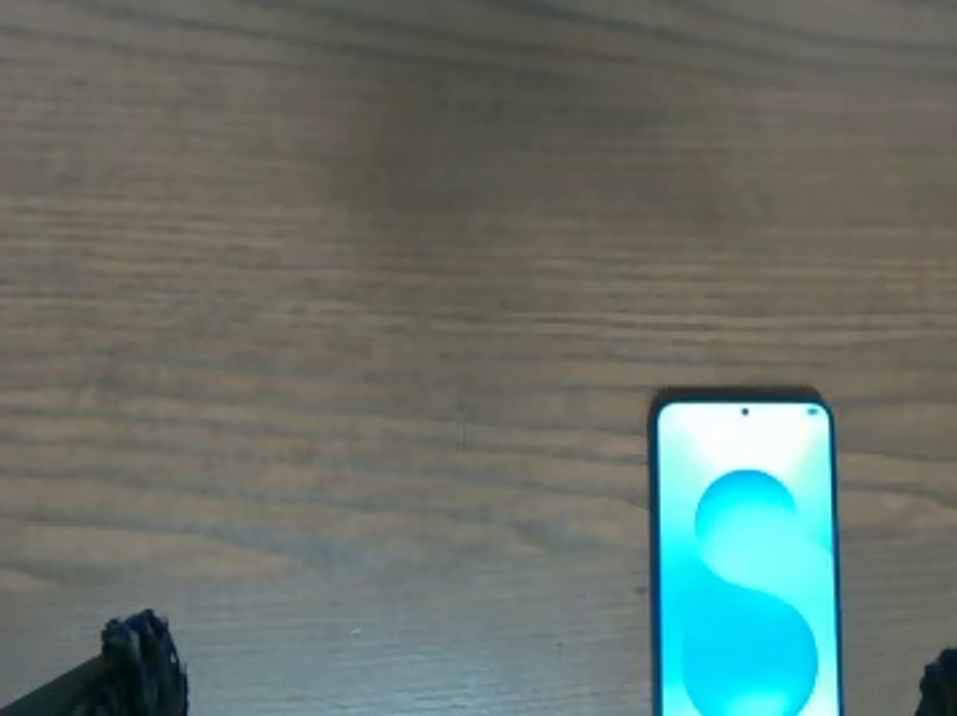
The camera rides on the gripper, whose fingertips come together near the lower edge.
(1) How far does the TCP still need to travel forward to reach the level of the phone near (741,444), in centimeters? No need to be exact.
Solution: 23 centimeters
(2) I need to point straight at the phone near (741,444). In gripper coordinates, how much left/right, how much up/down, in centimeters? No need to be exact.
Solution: right 8 centimeters / down 10 centimeters
